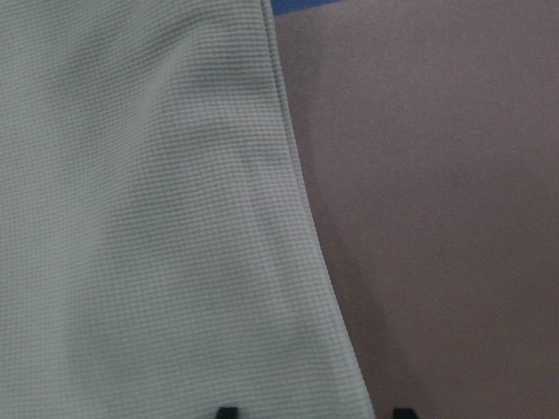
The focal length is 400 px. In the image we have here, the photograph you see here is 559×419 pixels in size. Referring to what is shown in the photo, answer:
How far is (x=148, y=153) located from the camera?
0.518 ft

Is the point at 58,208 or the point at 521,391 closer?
the point at 521,391

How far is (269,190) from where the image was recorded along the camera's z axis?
15.8 cm

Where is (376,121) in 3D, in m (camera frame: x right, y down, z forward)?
(0.039, -0.035, 0.163)

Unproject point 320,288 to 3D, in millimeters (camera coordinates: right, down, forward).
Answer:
(15, 30, 153)

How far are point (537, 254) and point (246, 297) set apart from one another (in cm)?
11.2

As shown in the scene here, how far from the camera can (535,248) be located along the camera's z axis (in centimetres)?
15.3

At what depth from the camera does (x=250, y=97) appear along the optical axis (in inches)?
6.37

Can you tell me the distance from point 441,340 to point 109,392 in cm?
13.2

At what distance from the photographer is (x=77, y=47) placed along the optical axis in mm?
171

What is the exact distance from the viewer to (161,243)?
0.523ft

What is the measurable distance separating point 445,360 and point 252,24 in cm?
15.2

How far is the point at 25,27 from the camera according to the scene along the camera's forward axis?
180 mm

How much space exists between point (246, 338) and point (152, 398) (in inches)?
1.74

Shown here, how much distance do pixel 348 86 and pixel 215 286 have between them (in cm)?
9.6

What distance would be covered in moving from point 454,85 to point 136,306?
0.153 meters

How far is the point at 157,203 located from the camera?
0.522 ft

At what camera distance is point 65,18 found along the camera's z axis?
6.84 inches

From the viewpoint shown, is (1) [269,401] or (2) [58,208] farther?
(2) [58,208]

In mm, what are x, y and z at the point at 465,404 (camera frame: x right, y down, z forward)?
(71, 76, 155)
